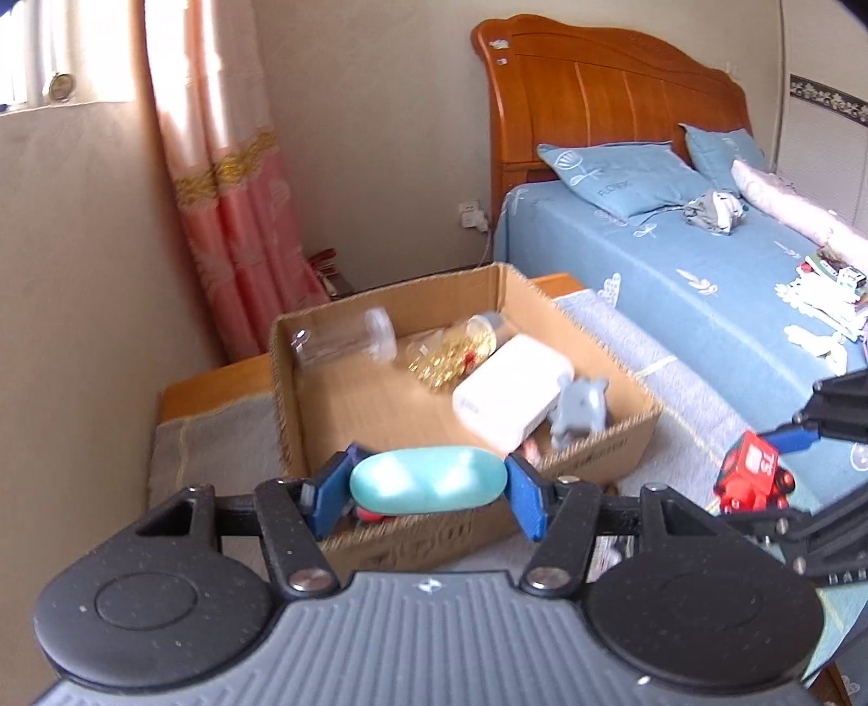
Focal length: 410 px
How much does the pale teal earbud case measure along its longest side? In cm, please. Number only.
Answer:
5.3
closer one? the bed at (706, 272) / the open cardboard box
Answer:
open cardboard box
